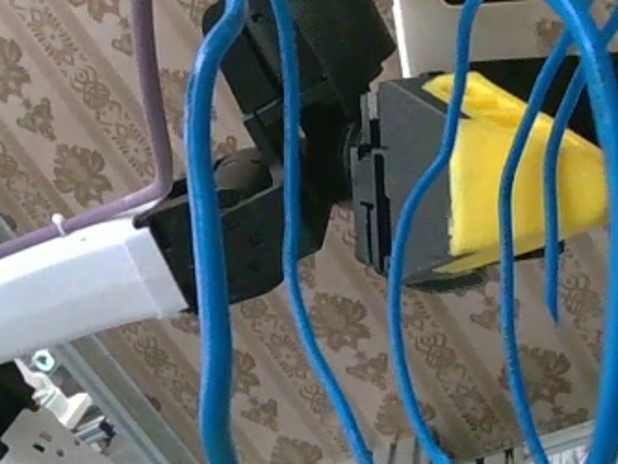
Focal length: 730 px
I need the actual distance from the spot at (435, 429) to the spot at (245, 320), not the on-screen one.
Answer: 231mm
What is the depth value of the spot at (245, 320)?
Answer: 768mm
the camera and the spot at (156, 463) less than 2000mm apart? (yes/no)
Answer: Yes
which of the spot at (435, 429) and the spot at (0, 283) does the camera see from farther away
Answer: The spot at (435, 429)
